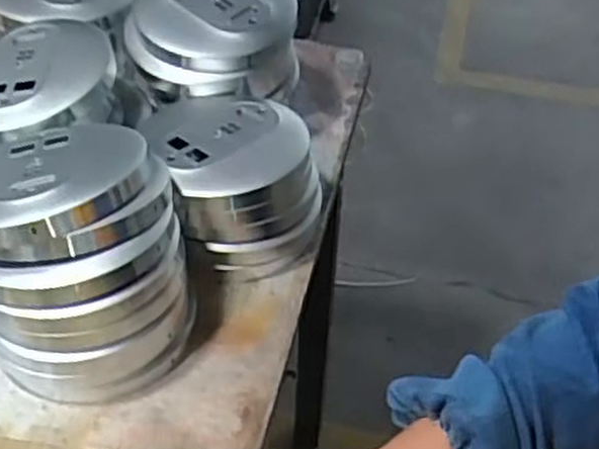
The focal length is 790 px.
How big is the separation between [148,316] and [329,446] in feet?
2.638

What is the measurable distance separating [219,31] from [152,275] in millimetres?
237

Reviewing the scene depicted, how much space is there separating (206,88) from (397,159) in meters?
1.100

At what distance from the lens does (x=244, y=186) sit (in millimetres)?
557

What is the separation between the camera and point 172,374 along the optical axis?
0.535 meters

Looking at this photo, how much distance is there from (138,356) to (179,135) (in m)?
0.177

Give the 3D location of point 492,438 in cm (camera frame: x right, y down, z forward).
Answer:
(8.8, 9.8, 36.2)

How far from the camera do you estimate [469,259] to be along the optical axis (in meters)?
1.579

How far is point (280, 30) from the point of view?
2.157 ft

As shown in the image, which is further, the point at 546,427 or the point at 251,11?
the point at 251,11

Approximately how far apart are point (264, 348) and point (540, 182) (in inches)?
52.97

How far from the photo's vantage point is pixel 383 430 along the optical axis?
50.99 inches

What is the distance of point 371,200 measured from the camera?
63.82 inches

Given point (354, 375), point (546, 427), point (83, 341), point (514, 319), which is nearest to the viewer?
point (546, 427)

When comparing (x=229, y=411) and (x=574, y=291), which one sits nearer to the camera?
(x=574, y=291)

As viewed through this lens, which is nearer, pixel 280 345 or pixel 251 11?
pixel 280 345

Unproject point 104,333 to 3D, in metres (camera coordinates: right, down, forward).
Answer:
(-0.120, 0.067, 0.492)

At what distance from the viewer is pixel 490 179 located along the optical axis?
1745mm

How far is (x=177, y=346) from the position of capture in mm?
533

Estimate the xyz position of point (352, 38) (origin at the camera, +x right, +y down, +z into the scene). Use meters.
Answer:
(0.158, -0.553, 2.353)

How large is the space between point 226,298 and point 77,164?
15.3cm

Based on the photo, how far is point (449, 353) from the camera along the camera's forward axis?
55.37 inches

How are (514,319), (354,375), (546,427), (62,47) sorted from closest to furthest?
(546,427), (62,47), (354,375), (514,319)
